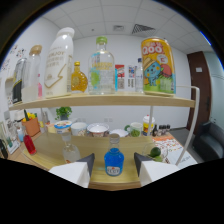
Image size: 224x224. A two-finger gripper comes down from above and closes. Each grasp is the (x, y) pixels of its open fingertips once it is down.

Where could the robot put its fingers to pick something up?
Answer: [[104, 153], [124, 146]]

